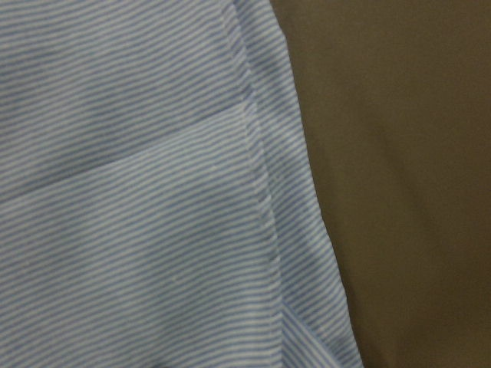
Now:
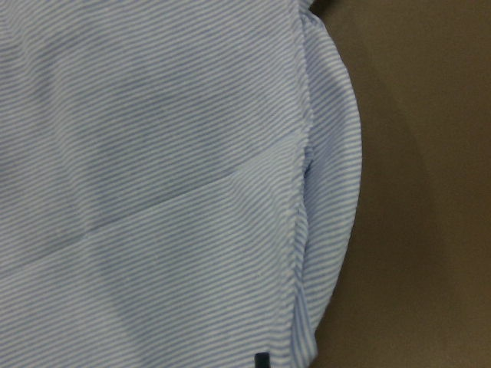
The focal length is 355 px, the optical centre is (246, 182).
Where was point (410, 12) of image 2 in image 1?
out of view
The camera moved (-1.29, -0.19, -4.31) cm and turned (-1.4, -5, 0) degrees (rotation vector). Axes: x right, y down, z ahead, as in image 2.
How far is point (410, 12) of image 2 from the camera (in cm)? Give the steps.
Same point in image 1: out of view, so can't triangulate
Depth by eye ~ 18.0 cm
